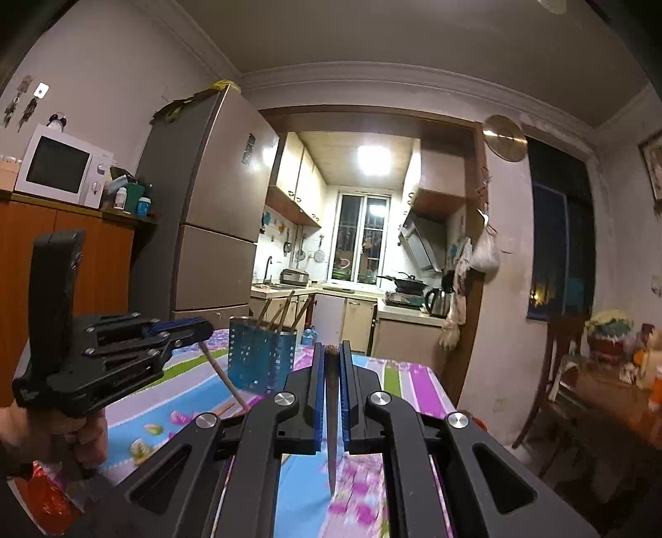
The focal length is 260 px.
> Which one is deeper in the image, the spot at column 459, row 135 or the spot at column 299, row 247?
The spot at column 299, row 247
> How far into the scene is the spot at column 313, row 236, counting from the camera?
3.70 meters
> Range to the spot at column 265, row 106?
1.55 meters
> What's the spatial distance between the spot at column 265, row 106 and the spot at column 272, row 253?
1.82 meters
> camera to the spot at column 272, row 253 longer than camera to the spot at column 449, row 255? True or false?
True
> Please tell me the depth of the spot at column 394, row 248 as seen from the camera.
3.56 meters
> Tell me the distance between the spot at column 449, row 255 and the spot at column 313, row 236.
2.15 meters
